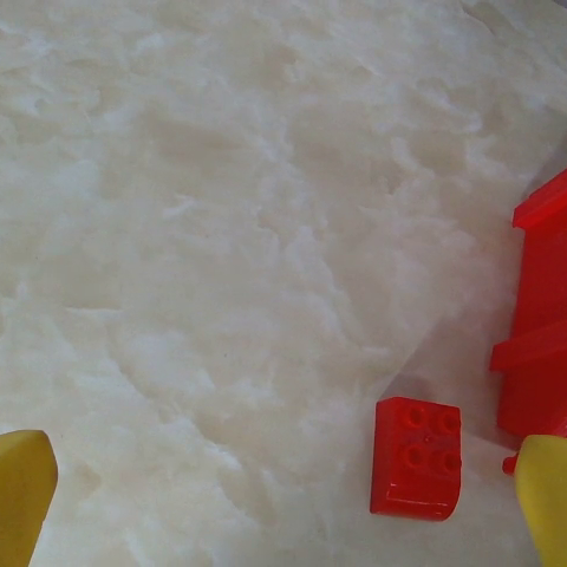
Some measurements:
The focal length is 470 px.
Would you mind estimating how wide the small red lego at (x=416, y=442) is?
approximately 3.6 centimetres
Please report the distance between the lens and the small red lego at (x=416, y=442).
approximately 19.2 centimetres
